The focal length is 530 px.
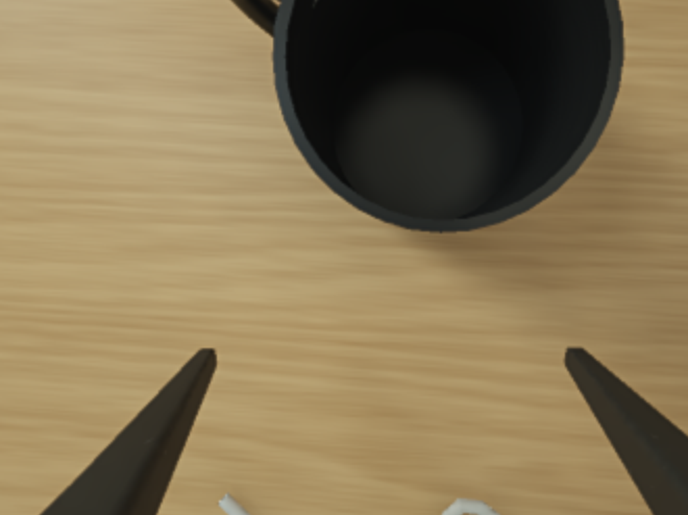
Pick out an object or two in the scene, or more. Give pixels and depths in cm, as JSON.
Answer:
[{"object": "mug", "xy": [438, 46], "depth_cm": 20.8}]

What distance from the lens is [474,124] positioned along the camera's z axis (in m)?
0.208

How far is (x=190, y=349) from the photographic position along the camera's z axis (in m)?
0.230

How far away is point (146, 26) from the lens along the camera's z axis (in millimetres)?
224

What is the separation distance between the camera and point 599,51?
0.412 feet

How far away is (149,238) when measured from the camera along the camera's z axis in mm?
229

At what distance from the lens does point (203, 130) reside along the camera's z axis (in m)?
0.224

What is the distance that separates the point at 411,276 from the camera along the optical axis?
0.218 m
